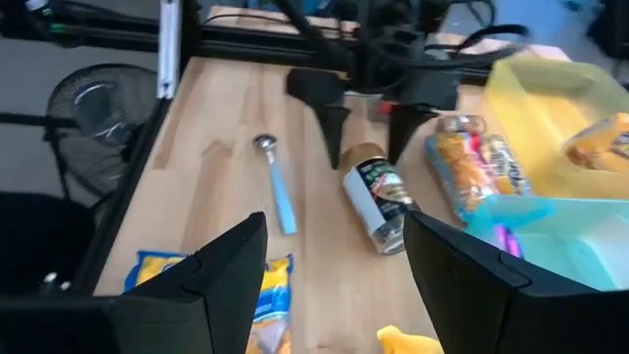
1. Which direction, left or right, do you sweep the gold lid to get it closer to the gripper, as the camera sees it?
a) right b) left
b
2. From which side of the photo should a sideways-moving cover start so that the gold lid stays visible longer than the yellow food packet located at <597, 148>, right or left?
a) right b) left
a
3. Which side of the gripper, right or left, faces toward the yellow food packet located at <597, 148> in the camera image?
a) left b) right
b
